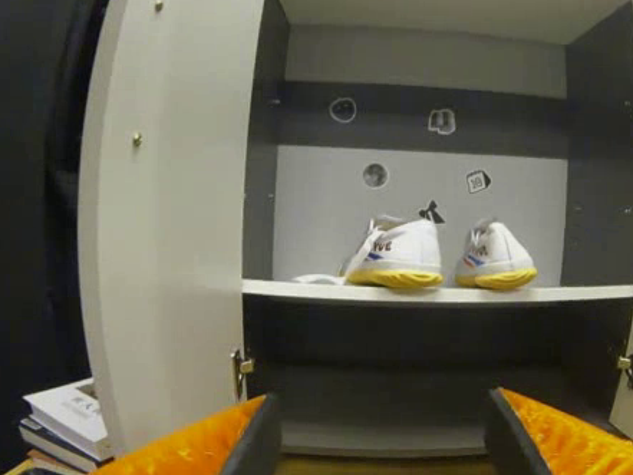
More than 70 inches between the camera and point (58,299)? Nope
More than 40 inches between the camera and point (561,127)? Nope
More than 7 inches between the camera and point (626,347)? Yep
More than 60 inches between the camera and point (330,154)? Nope
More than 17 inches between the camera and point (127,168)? Nope
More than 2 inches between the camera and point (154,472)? Yep
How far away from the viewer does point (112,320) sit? 9.9 inches
